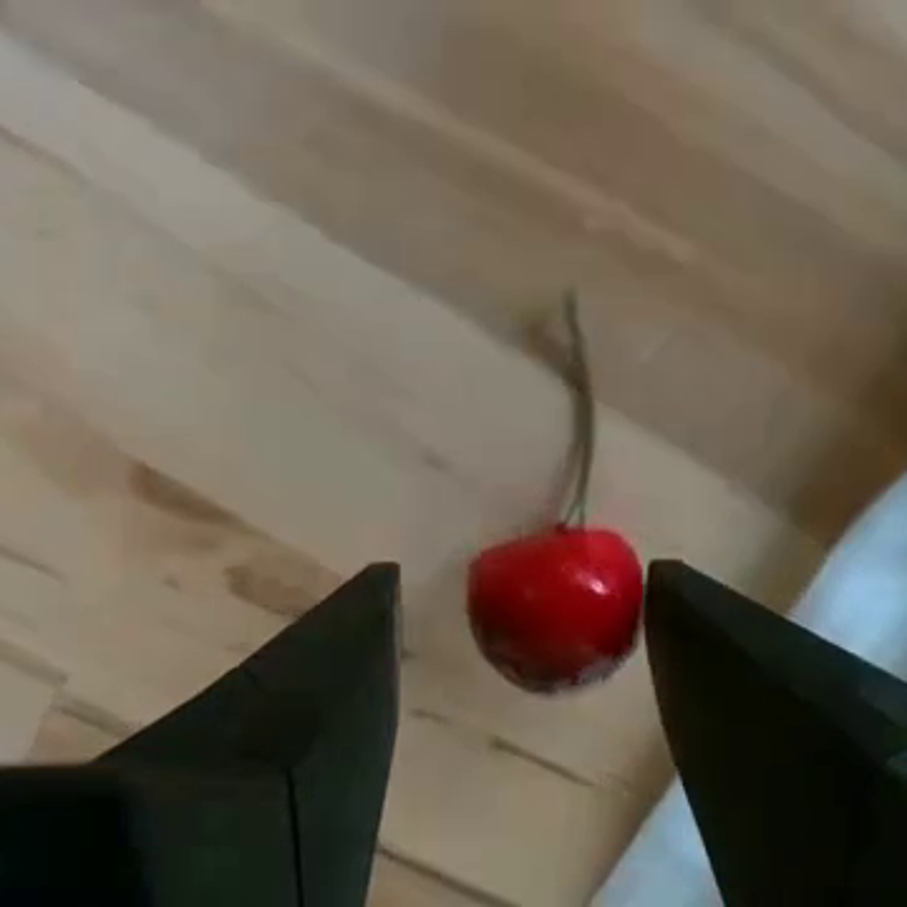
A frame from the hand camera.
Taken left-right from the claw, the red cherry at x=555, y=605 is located 0.2 cm to the right.
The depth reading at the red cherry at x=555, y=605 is 10.4 cm.
